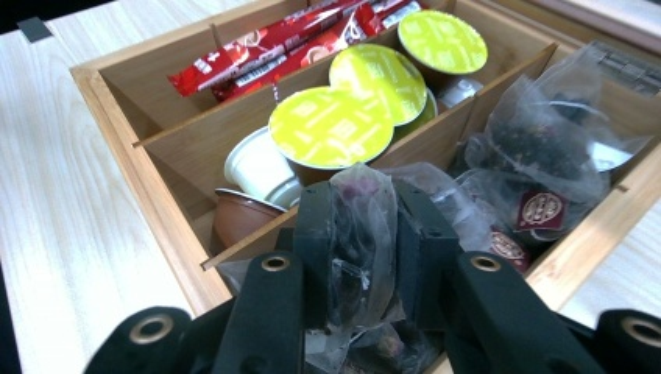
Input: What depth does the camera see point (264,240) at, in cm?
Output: Around 11.6 centimeters
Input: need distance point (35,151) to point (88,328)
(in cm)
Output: Around 15.1 centimeters
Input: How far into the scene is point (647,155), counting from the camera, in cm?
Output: Around 13.9 centimeters
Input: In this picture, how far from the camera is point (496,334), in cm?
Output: Around 5.2 centimeters
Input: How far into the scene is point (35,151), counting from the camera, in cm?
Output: Around 24.5 centimeters
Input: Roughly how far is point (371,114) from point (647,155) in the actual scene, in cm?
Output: Around 11.4 centimeters
